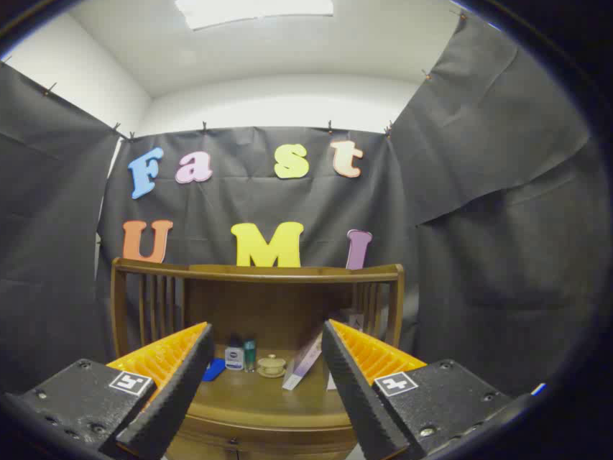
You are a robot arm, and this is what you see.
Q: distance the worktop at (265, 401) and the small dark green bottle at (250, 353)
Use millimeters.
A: Straight line: 206 mm.
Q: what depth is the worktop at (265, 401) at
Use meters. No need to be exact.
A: Looks like 0.42 m.
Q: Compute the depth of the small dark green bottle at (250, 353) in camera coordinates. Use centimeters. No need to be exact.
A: Roughly 60 cm from the viewpoint.
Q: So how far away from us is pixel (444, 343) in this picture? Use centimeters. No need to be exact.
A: 69 cm.
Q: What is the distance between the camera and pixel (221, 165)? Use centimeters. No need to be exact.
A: 123 cm, roughly.
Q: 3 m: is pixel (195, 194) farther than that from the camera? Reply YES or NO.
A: NO
